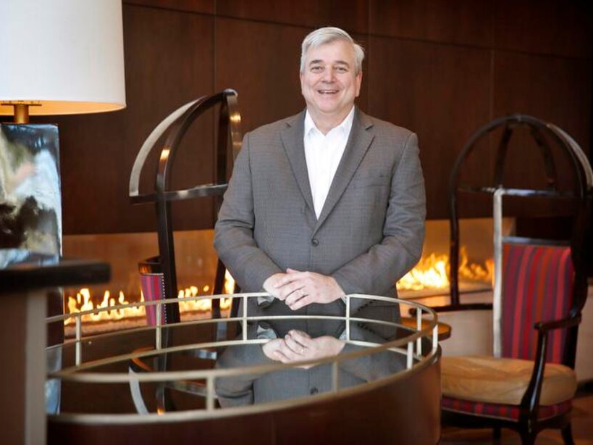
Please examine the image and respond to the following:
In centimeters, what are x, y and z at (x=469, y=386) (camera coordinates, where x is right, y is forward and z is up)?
(70, 370, -67)

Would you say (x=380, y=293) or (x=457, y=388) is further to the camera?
(x=457, y=388)

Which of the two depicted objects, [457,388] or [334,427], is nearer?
[334,427]

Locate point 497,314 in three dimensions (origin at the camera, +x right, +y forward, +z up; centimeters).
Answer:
(95, 433, -44)

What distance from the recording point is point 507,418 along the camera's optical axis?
144 inches

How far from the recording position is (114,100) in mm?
2993

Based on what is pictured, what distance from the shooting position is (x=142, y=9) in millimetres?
4421

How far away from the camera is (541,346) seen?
145 inches

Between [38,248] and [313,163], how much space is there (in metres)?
0.93

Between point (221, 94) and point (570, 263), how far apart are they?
186cm

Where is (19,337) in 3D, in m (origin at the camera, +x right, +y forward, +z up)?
(-0.33, 1.08, -0.14)

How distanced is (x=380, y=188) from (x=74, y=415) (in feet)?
4.49

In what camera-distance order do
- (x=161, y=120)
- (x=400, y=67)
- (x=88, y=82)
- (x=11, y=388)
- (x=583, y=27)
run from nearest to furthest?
1. (x=11, y=388)
2. (x=88, y=82)
3. (x=161, y=120)
4. (x=400, y=67)
5. (x=583, y=27)

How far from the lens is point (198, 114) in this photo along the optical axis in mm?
3230

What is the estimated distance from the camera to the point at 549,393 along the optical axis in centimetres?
367

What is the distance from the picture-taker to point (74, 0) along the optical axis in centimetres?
279

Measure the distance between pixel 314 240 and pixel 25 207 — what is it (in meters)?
0.98

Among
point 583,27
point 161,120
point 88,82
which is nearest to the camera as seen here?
point 88,82

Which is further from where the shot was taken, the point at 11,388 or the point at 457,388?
the point at 457,388

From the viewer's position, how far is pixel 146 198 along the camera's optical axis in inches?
122

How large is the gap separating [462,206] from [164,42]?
250cm

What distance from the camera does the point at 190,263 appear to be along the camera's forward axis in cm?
512

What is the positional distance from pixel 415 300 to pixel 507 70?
1.77 metres
